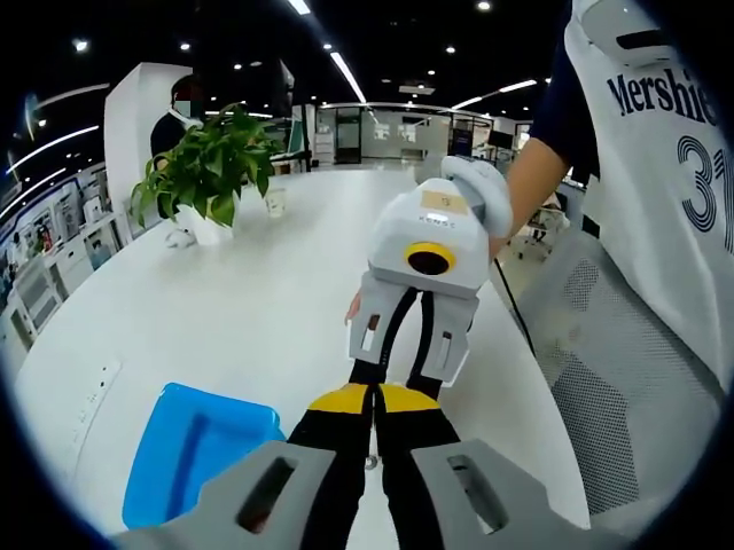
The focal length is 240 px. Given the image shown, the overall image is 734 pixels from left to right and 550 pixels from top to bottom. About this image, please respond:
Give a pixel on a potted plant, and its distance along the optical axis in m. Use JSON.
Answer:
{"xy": [208, 172], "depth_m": 0.387}

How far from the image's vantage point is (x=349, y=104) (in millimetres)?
5363

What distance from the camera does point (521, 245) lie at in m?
2.419

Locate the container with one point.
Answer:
(189, 448)

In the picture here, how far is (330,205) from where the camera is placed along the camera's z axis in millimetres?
792

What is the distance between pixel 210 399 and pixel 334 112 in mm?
7130

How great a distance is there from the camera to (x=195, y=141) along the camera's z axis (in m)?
0.387

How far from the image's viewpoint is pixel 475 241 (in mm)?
114

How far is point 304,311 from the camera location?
1.079ft

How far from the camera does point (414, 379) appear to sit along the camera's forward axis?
0.146m

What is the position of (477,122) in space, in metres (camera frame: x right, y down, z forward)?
(2.875, -4.215, 5.143)

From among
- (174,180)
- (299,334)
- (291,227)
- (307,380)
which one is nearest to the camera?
(307,380)

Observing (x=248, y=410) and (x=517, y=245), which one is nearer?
(x=248, y=410)

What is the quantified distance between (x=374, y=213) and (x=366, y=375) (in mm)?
606

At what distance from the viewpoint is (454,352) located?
150 mm

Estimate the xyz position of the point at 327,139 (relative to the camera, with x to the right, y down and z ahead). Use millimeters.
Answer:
(-1228, -3824, 5871)

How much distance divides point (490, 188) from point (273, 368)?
0.264 m

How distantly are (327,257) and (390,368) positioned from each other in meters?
0.279
